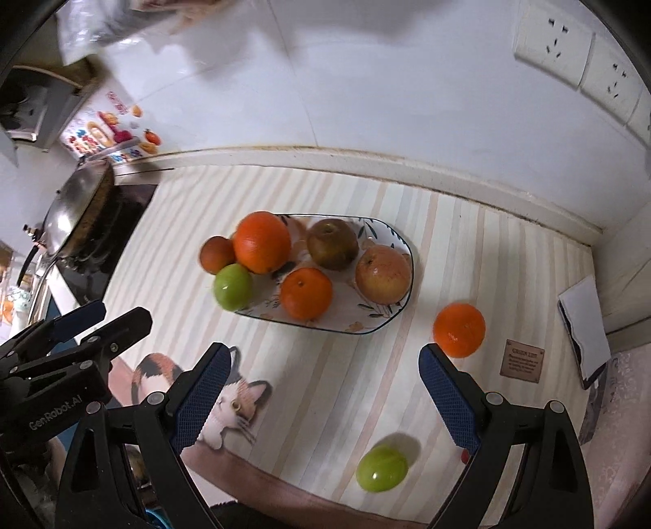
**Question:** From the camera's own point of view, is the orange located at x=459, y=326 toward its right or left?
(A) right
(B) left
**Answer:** (A)

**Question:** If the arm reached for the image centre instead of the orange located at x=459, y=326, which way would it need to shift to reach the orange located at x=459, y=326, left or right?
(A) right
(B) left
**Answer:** (A)

